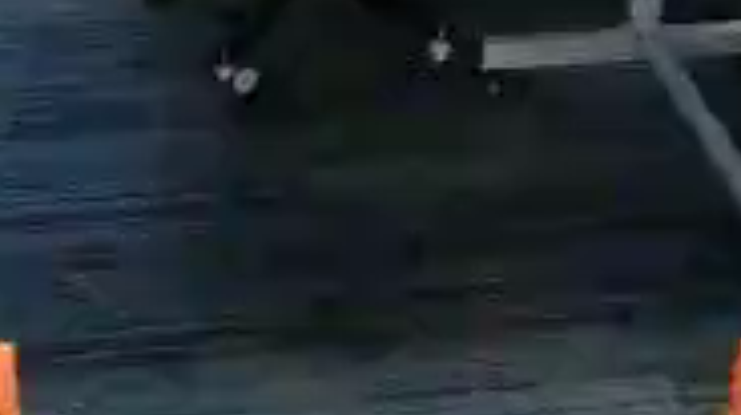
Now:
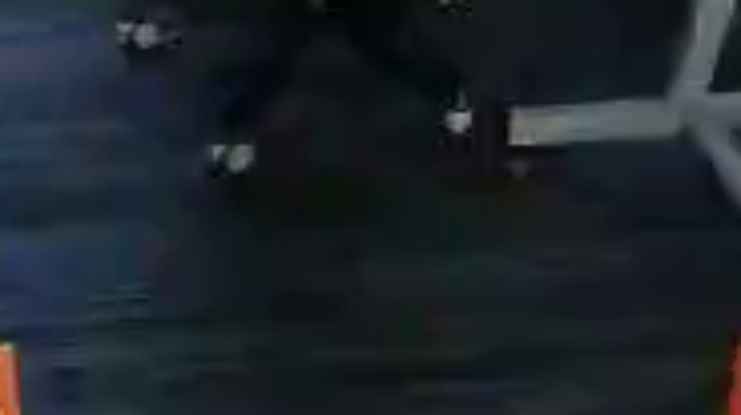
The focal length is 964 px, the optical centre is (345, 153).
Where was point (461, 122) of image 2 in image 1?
[442, 51]
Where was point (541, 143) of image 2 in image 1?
[512, 66]
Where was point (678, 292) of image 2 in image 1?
[628, 188]
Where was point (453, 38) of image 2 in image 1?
out of view
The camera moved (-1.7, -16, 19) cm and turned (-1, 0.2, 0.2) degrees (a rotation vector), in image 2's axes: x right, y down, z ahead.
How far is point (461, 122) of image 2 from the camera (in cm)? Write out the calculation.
Same point in image 1: (442, 51)
Lens distortion: small
Corrected for the turn = (442, 51) rotated by (1, -0.2, -0.2) degrees = (438, 34)
Parallax in y = 34 − 122 = -88 px
Pixels from centre = 34 − 153 = -119 px
Depth = (focal length × move down − pixels from centre × move ahead) ÷ parallax = (964 × (-16) − (-119) × 19) ÷ (-88) = (-15424 − (-2261)) ÷ (-88) = -13163 ÷ (-88) = 149.6 cm
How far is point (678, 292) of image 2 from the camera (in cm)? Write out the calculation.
Same point in image 1: (628, 188)
Lens distortion: small
Corrected for the turn = (628, 188) rotated by (1, -0.2, -0.2) degrees = (624, 170)
Parallax in y = 170 − 292 = -122 px
Pixels from centre = 170 − 153 = 17 px
Depth = (focal length × move down − pixels from centre × move ahead) ÷ parallax = (964 × (-16) − 17 × 19) ÷ (-122) = (-15424 − 323) ÷ (-122) = -15747 ÷ (-122) = 129.1 cm
